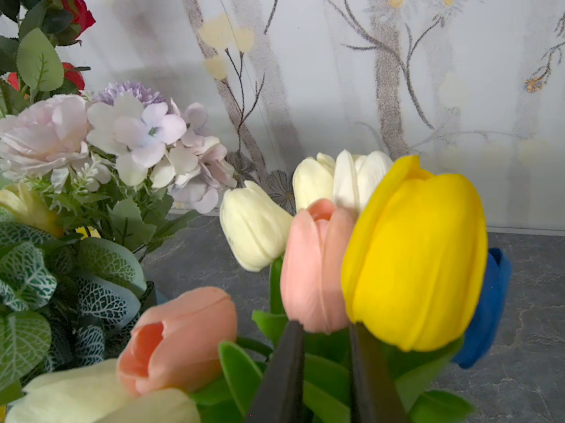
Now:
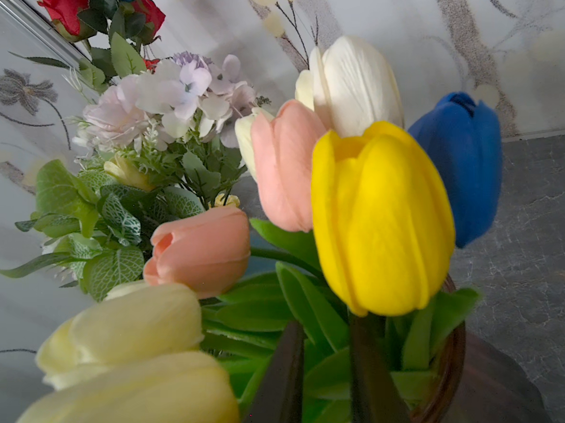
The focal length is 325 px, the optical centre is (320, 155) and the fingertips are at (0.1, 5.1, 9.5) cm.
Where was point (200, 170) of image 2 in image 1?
[133, 219]
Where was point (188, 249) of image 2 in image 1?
[183, 344]
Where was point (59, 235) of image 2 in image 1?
out of view
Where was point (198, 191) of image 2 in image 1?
[118, 241]
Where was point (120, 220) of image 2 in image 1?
[24, 276]
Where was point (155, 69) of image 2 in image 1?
[110, 97]
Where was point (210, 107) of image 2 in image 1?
[177, 159]
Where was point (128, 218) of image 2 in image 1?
[39, 276]
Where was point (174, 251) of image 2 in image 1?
[169, 346]
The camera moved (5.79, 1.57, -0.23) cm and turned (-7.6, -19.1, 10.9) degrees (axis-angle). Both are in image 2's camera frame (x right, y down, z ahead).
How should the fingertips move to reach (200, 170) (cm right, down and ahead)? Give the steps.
Same point in image 1: (133, 219)
Lens distortion: small
With the camera's turn undone = (133, 219) rotated by (7.6, 19.1, -10.9) degrees = (269, 190)
Parallax in x = 269 - 200 = 69 px
Pixels from centre = 269 - 320 = -51 px
Depth = (focal length * move right - pixels from centre * move ahead) / parallax = (325 * 5.79 - (-51) * (-0.23)) / 69 = (1881.75 - 11.73) / 69 = 1870.02 / 69 = 27.1 cm
Right of the camera: about -10.0 cm
Down from the camera: about 1.1 cm
From the fingertips = (right, down, depth) - fingertips = (-10.0, 1.1, 27.1) - (0.1, 5.1, 9.5) = (-10.1, -4.0, 17.6) cm
Would the fingertips close on that exact spot? no
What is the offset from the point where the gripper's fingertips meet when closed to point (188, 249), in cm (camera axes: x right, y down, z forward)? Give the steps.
Same point in image 1: (183, 344)
Lens distortion: small
With the camera's turn undone = (183, 344) rotated by (7.6, 19.1, -10.9) degrees = (332, 291)
Parallax in x = 332 - 188 = 144 px
Pixels from centre = 332 - 320 = 12 px
Depth = (focal length * move right - pixels from centre * move ahead) / parallax = (325 * 5.79 - 12 * (-0.23)) / 144 = (1881.75 - (-2.76)) / 144 = 1884.51 / 144 = 13.1 cm
Right of the camera: about -5.3 cm
Down from the camera: about 3.6 cm
From the fingertips = (right, down, depth) - fingertips = (-5.3, 3.6, 13.1) - (0.1, 5.1, 9.5) = (-5.4, -1.5, 3.6) cm
Would the fingertips close on that exact spot? no
